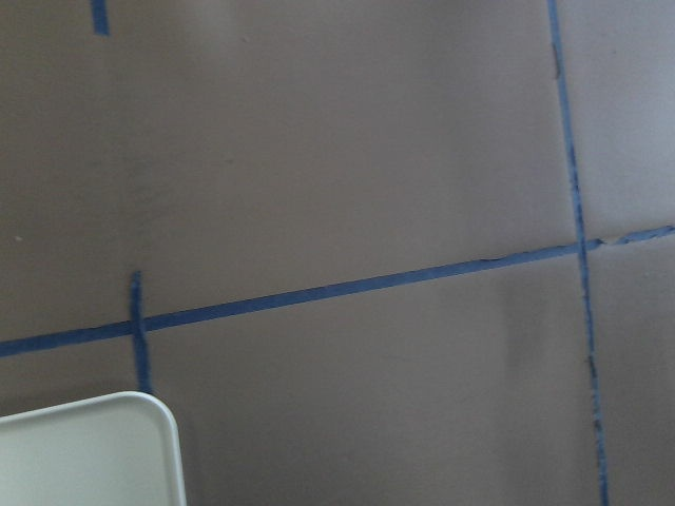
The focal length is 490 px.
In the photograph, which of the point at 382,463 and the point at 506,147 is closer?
the point at 382,463

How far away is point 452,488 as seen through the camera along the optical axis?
0.425 metres

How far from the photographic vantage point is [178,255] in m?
0.355

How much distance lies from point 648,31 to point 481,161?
0.258 m

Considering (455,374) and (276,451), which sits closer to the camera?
(276,451)

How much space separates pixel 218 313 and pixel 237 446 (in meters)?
0.100

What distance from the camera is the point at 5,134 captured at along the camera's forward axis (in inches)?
12.64

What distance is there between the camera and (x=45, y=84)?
0.329m

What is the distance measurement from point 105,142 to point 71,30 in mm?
80

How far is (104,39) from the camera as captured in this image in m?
0.341

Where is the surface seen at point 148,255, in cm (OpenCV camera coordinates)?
(-13.5, 0.0, 34.8)

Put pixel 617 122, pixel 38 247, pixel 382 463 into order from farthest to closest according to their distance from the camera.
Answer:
pixel 617 122 → pixel 382 463 → pixel 38 247

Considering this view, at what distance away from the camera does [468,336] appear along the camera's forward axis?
43.3 cm

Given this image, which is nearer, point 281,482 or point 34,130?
point 34,130

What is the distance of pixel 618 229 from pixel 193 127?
41.5 centimetres

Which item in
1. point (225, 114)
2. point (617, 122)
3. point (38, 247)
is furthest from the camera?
point (617, 122)

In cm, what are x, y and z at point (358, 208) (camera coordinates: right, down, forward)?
(1.6, -3.9, 40.1)

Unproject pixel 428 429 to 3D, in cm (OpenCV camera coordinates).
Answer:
(7.7, 14.8, 41.8)

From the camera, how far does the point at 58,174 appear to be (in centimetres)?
33.1

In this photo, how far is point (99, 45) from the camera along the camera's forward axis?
340 millimetres

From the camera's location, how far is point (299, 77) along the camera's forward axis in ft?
1.267

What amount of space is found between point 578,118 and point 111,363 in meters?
0.464

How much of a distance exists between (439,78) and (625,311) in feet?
0.980
